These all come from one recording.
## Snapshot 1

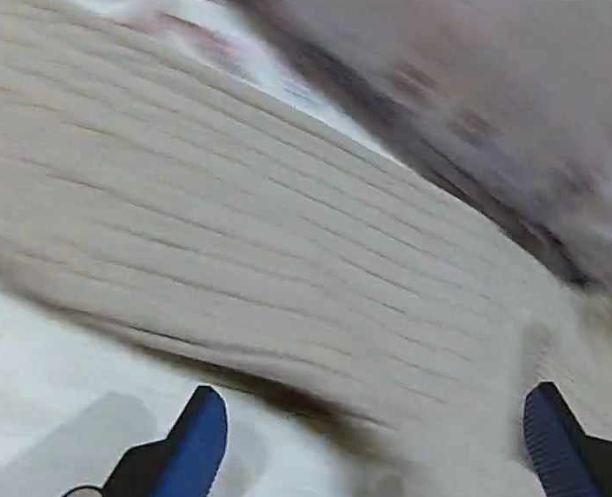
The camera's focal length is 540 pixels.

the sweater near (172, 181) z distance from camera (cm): 17.8
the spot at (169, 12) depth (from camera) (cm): 21.9
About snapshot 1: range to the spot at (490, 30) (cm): 22.2
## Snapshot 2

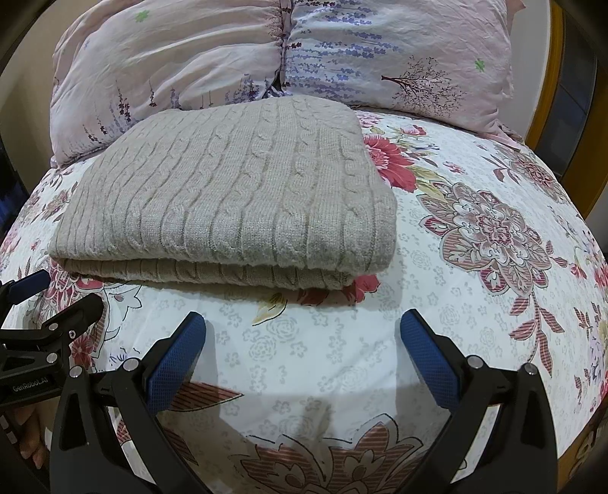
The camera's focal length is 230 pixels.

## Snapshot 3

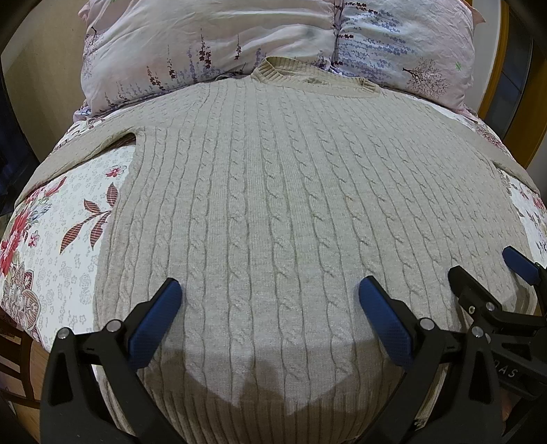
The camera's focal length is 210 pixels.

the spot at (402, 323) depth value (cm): 6.6
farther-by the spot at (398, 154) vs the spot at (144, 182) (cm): 2.8
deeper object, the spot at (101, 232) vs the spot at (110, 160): spot at (110, 160)
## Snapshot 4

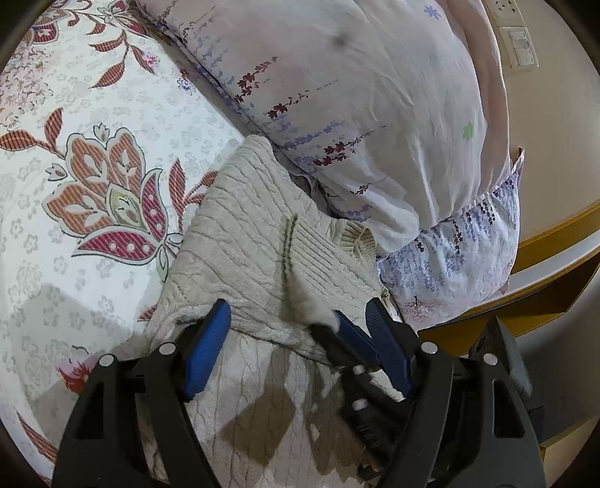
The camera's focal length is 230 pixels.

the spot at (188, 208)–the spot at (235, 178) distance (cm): 3.8
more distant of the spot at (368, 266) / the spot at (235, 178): spot at (368, 266)
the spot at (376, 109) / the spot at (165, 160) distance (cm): 17.0
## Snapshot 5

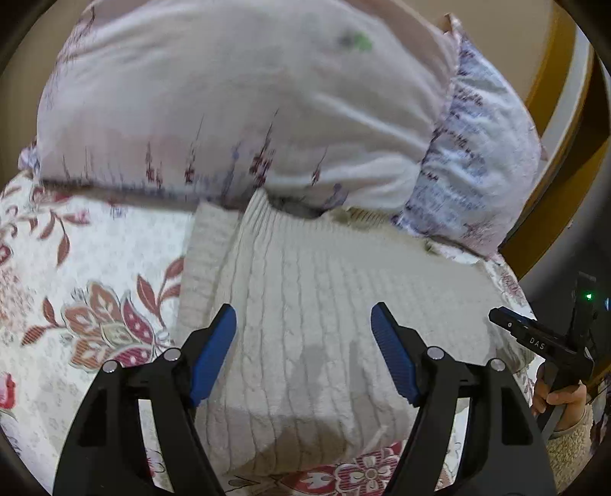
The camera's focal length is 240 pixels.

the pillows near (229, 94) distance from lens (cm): 14.9
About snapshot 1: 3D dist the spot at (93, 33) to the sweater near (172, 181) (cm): 7.2
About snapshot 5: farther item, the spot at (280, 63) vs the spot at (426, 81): spot at (426, 81)
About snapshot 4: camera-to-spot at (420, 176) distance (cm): 22.5
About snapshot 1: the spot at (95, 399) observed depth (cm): 13.0
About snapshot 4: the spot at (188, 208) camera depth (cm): 12.6
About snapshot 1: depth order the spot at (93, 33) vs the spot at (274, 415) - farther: spot at (93, 33)
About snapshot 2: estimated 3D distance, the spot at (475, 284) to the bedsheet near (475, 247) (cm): 3.6
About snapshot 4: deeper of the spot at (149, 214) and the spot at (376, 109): spot at (376, 109)
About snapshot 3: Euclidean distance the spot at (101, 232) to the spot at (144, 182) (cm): 5.9
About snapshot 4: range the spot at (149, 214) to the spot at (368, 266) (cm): 29.3
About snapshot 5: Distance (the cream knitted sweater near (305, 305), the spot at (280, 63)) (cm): 19.3
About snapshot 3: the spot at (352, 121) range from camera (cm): 22.3
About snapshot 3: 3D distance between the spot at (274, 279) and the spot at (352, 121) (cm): 20.8
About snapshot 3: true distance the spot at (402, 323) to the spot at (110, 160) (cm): 30.0
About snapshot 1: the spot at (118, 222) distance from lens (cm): 15.6
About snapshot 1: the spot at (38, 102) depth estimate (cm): 15.5
